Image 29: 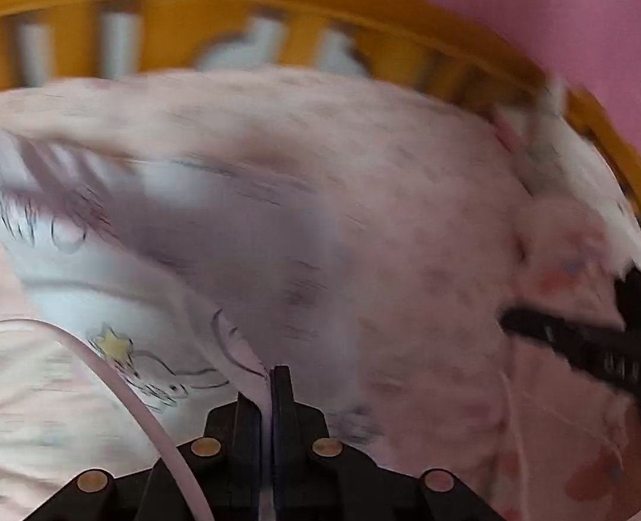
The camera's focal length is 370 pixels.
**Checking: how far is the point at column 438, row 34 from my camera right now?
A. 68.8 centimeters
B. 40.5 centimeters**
B.

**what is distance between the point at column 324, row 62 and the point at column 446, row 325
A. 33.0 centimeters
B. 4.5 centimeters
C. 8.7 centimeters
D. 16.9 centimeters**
A.

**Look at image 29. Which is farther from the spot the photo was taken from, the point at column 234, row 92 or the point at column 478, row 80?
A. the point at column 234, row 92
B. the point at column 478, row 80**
B.

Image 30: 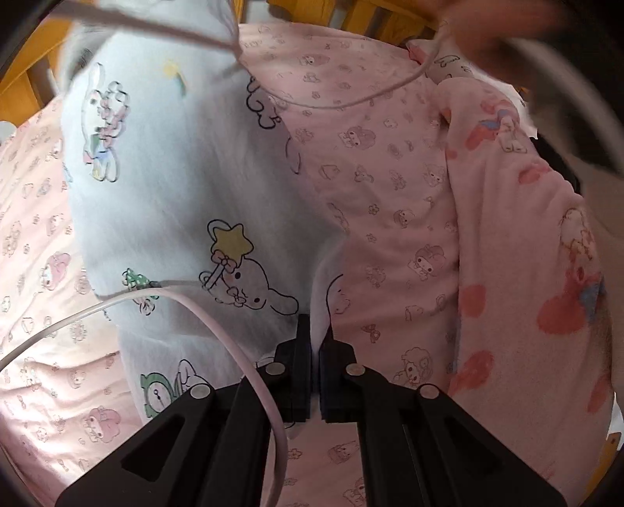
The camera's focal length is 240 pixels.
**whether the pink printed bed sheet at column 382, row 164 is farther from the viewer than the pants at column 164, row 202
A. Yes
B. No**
A.

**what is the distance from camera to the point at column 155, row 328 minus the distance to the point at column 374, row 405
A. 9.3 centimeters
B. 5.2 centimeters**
B.

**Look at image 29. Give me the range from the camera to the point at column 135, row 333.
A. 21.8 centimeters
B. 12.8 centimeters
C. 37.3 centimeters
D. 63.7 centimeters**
B.

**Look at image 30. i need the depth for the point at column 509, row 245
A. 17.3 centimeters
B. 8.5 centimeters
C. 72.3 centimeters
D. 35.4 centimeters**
A.

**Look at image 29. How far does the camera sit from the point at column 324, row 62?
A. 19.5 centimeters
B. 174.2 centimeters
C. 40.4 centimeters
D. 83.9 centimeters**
C.

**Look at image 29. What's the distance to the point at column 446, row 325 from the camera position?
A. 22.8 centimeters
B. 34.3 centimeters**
B.

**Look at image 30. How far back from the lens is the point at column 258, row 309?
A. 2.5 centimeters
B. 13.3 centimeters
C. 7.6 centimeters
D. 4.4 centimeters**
B.

